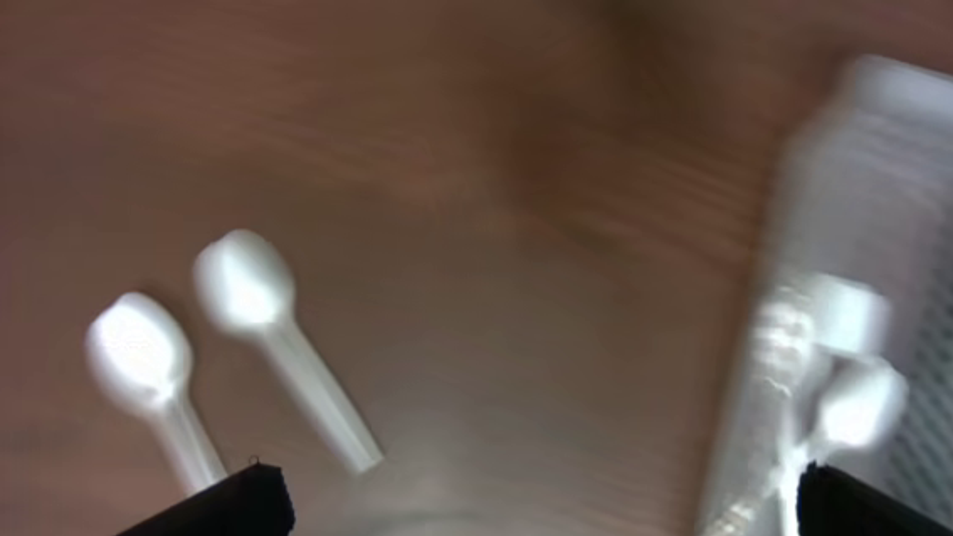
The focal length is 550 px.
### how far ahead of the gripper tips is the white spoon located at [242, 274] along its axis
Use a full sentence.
Moving straight along its axis, the tool tip reaches the level of the white spoon located at [242, 274] after 23.6 centimeters.

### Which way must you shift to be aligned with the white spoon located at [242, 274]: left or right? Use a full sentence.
Horizontally, the white spoon located at [242, 274] is offset from the gripper to the left.

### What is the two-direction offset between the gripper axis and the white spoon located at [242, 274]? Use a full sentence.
The alignment correction needed for the white spoon located at [242, 274] in gripper coordinates is 18.0 centimeters left and 5.8 centimeters down.

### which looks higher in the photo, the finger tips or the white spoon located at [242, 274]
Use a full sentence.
In the photo, the white spoon located at [242, 274] appears higher than the finger tips.

